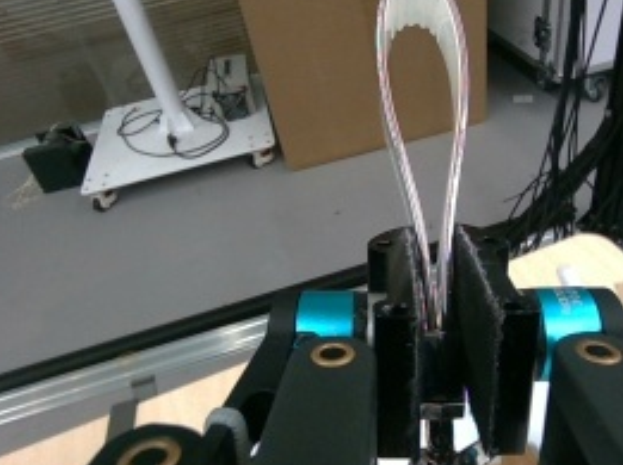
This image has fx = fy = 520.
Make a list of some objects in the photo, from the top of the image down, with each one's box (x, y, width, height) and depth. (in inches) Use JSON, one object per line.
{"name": "white power supply", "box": [205, 55, 50, 67], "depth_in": 75.2}
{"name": "white wheeled base", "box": [81, 79, 194, 133], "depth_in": 70.7}
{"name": "black box", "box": [21, 124, 72, 69], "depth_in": 71.9}

